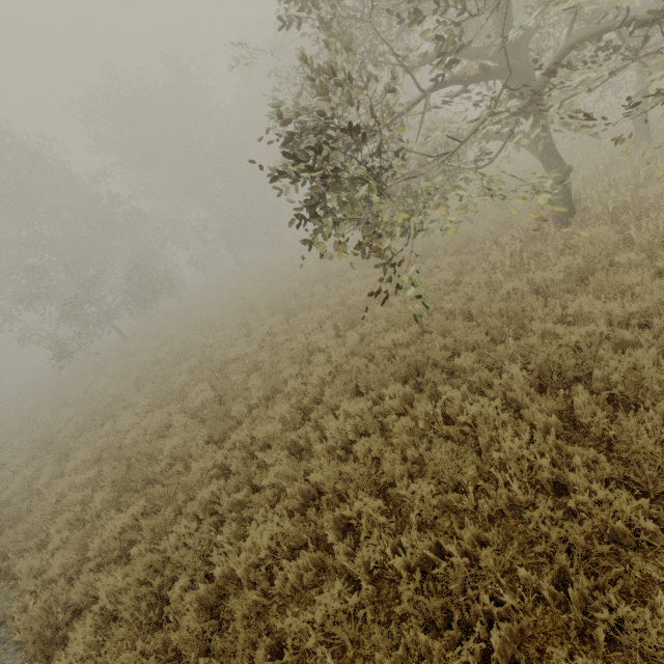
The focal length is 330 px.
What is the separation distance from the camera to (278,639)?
3.79 m

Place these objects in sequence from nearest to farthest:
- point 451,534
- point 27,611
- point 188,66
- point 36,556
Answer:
point 451,534 → point 27,611 → point 36,556 → point 188,66

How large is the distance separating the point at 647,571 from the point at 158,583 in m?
5.75

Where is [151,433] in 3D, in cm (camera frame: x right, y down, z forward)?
(-522, 293, 963)

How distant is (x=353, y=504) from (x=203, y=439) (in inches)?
191

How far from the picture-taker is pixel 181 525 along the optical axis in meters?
5.37

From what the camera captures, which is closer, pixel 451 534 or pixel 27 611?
pixel 451 534

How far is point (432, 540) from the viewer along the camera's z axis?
366 cm

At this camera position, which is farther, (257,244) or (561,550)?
(257,244)

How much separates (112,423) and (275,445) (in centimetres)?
841

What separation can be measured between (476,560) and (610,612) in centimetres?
110

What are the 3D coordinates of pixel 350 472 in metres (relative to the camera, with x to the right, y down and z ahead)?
(0.26, 2.02, 4.78)

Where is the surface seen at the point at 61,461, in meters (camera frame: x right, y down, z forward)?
(-9.15, 4.37, 11.24)

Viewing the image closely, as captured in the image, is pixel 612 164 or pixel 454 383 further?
pixel 612 164

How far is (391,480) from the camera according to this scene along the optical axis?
4680 millimetres

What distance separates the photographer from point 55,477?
953 cm

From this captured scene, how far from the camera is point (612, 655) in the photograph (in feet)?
8.54

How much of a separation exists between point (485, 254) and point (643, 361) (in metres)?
5.72

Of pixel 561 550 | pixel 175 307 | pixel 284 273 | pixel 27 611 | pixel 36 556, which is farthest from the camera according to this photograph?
pixel 175 307

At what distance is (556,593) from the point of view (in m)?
2.94

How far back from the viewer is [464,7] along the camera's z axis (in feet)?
15.8
